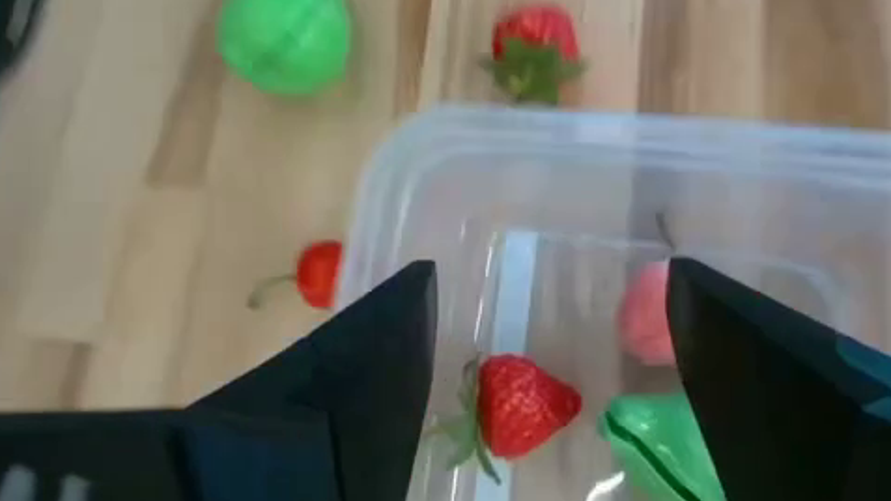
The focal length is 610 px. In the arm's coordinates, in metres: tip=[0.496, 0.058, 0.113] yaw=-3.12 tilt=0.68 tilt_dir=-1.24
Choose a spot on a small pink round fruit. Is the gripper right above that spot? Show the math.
Small pink round fruit: at (643, 326)
Going straight down, the gripper lands at: (605, 319)
Error right in the image ~ 0.014 m
Error up in the image ~ -0.003 m
Image right, in the arm's axes = (cos(yaw), sin(yaw)) = (cos(-3.12), sin(-3.12)) = (-1.000, -0.022)
Image up, in the arm's axes = (-sin(yaw), cos(yaw)) = (0.022, -1.000)
Move = error right * image right + error up * image up = 0.014 * (-1.000, -0.022) + (-0.003) * (0.022, -1.000) = (-0.014, 0.003) m
Goal = tip + move = (0.496, 0.058) + (-0.014, 0.003) = (0.482, 0.061) m
Distance to move = sqrt((-0.014)**2 + 0.003**2) = 0.014 m
Lined up (within 0.02 m)? 0.014 < 0.02, so yes
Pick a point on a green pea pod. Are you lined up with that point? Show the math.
Green pea pod: at (650, 432)
Going straight down, the gripper lands at: (605, 319)
Error right in the image ~ 0.014 m
Error up in the image ~ -0.033 m
Image right, in the arm's axes = (cos(yaw), sin(yaw)) = (cos(-3.12), sin(-3.12)) = (-1.000, -0.022)
Image up, in the arm's axes = (-sin(yaw), cos(yaw)) = (0.022, -1.000)
Move = error right * image right + error up * image up = 0.014 * (-1.000, -0.022) + (-0.033) * (0.022, -1.000) = (-0.015, 0.033) m
Goal = tip + move = (0.496, 0.058) + (-0.015, 0.033) = (0.481, 0.091) m
Distance to move = sqrt((-0.015)**2 + 0.033**2) = 0.036 m
Lined up (within 0.02 m)? 0.036 >= 0.02, so no
